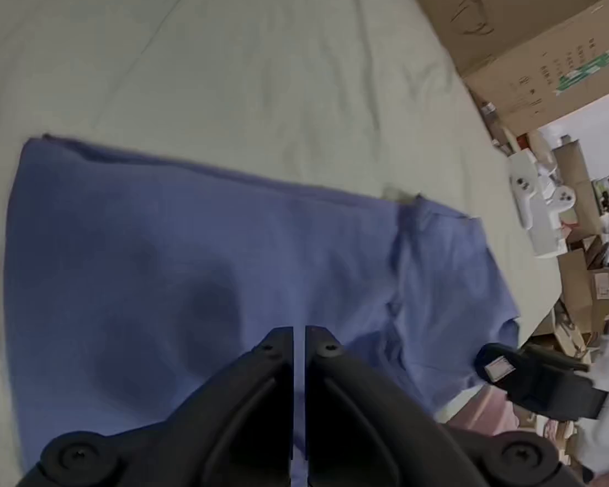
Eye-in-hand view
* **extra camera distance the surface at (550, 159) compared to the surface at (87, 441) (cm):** 109
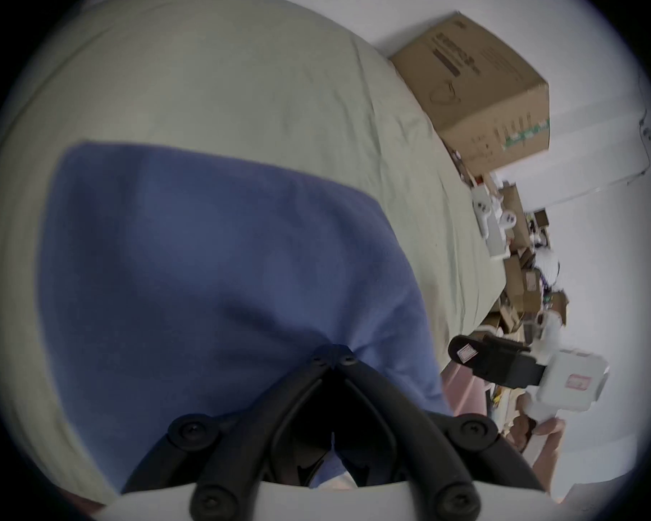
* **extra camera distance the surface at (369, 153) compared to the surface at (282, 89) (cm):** 6
